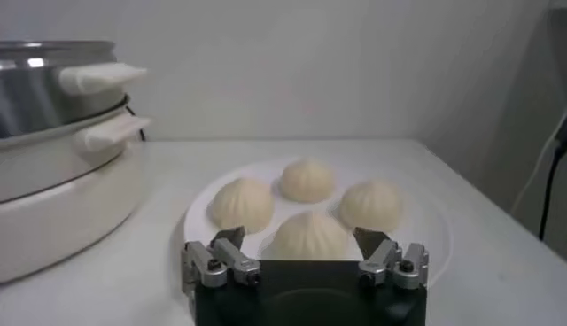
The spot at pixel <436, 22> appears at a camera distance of 514 millimeters.
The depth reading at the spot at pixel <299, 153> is 574 millimeters.
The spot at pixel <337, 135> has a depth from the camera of 613 millimeters.
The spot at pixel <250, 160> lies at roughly 551 millimeters from the camera.
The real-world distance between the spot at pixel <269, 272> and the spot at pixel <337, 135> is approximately 490 millimeters.
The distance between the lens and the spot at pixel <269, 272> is 152 millimeters.
